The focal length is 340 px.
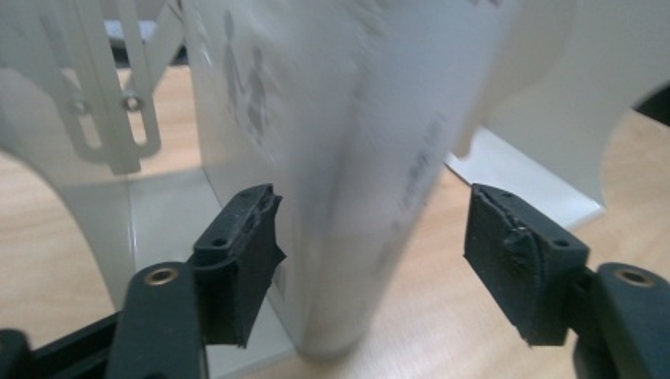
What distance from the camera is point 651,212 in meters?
0.271

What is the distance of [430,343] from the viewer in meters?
0.160

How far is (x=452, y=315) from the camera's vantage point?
6.81 inches

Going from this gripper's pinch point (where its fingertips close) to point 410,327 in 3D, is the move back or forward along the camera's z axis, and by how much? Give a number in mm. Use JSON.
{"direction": "forward", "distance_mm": 51}

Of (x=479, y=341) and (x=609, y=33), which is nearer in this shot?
(x=479, y=341)

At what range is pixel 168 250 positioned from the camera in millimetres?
174

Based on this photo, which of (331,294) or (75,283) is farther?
(75,283)

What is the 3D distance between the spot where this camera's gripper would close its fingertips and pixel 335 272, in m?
0.022

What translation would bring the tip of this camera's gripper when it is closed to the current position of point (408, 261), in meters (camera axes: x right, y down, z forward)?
(0.032, 0.033, 0.081)

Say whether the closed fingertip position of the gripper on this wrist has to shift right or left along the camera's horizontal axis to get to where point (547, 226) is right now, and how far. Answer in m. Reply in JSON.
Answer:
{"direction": "right", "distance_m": 0.037}

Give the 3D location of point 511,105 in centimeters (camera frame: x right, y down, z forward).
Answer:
(15.4, -7.4, 29.8)

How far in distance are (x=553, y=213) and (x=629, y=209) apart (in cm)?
7.9

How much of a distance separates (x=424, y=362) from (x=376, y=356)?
2.2 centimetres

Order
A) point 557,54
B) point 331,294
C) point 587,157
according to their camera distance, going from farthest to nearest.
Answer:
point 587,157 > point 557,54 > point 331,294

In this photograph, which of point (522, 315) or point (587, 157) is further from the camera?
point (587, 157)

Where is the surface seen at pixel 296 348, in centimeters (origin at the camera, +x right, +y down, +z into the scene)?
(-1.7, 6.9, 14.9)

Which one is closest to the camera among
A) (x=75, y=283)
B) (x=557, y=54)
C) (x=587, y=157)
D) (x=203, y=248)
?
(x=203, y=248)

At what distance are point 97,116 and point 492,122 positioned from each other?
1.004 feet

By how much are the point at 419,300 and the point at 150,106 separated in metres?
0.178

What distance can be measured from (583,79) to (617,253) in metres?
0.124

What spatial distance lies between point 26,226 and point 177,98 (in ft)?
0.498

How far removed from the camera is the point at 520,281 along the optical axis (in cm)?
7.5

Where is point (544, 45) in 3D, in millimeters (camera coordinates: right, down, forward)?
(115, -79, 187)

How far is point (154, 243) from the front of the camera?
175 millimetres

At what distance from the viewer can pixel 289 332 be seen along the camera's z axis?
0.493ft

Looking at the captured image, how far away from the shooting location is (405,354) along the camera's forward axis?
0.154 metres

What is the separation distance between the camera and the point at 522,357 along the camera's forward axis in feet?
0.530
